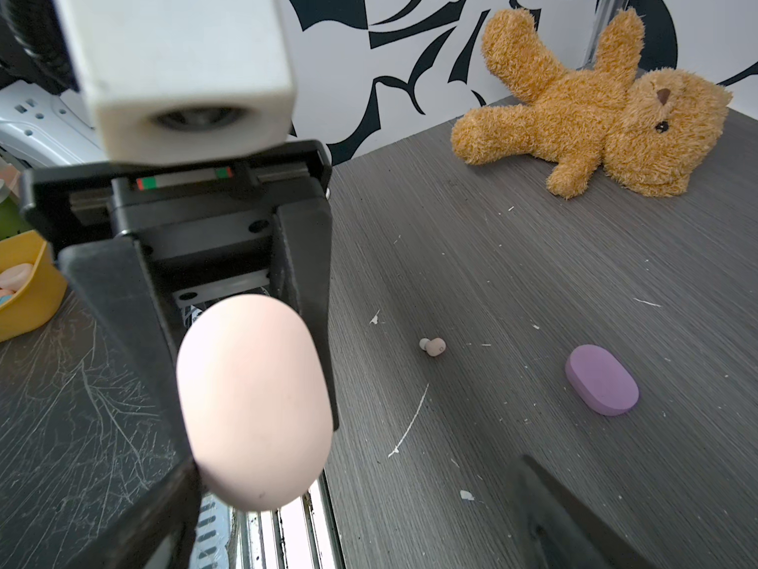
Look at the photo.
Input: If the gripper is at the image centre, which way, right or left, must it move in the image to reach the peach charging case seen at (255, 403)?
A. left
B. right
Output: A
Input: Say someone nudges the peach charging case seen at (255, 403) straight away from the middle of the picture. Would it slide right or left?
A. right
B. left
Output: B
